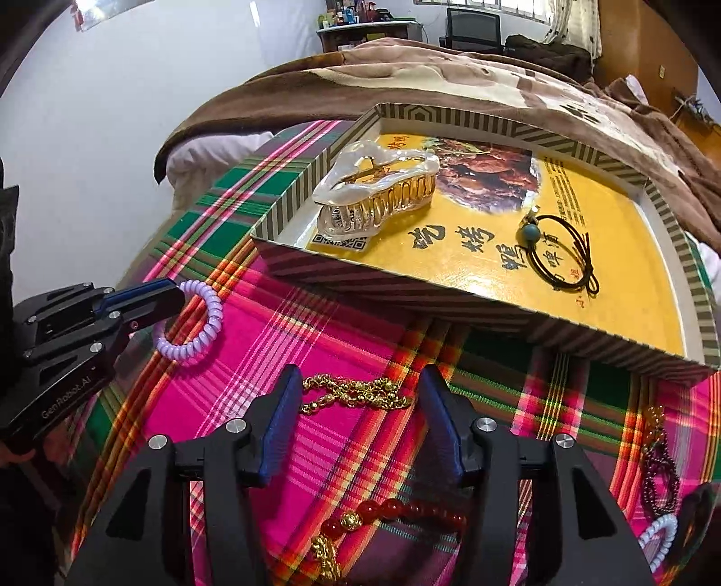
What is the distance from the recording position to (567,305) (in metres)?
0.13

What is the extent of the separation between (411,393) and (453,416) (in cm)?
4.3

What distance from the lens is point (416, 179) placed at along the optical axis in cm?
15.7

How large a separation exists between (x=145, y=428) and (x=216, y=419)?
0.06 meters

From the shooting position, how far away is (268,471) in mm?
62

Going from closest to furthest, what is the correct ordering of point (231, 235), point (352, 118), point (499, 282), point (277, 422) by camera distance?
1. point (277, 422)
2. point (499, 282)
3. point (231, 235)
4. point (352, 118)

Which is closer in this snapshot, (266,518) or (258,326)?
(266,518)

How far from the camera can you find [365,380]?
12.9 centimetres

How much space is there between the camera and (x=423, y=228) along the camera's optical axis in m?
0.17

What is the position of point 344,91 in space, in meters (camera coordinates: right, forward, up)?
(-0.031, 0.479, 0.463)

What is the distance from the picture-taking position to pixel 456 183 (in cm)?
19.6

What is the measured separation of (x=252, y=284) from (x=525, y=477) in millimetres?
175

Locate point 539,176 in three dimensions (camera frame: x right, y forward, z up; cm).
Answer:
(16.7, 19.7, 11.6)

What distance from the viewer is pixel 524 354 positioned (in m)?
0.12

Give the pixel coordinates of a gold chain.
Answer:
(356,393)

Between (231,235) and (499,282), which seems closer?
(499,282)

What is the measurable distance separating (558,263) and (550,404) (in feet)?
0.30

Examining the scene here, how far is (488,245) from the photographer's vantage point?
6.24 inches
